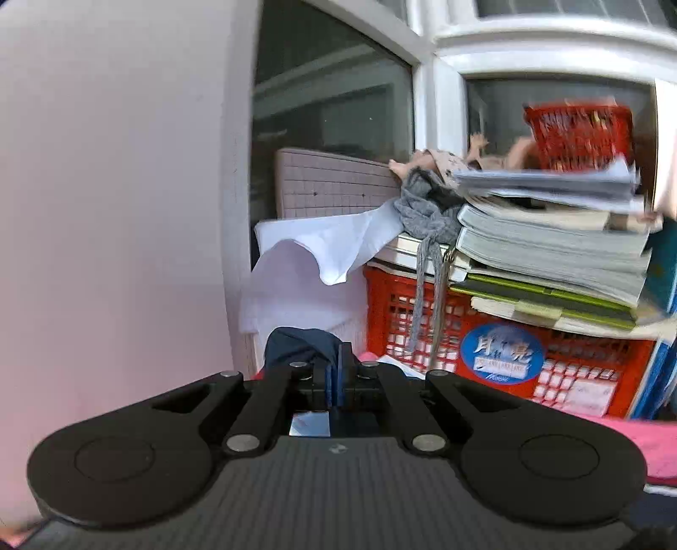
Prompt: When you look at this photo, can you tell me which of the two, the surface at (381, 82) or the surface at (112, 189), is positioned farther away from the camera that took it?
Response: the surface at (381, 82)

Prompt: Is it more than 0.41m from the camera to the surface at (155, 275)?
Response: no

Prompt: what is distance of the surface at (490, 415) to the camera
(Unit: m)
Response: 0.065m

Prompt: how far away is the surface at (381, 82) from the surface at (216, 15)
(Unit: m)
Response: 0.294m

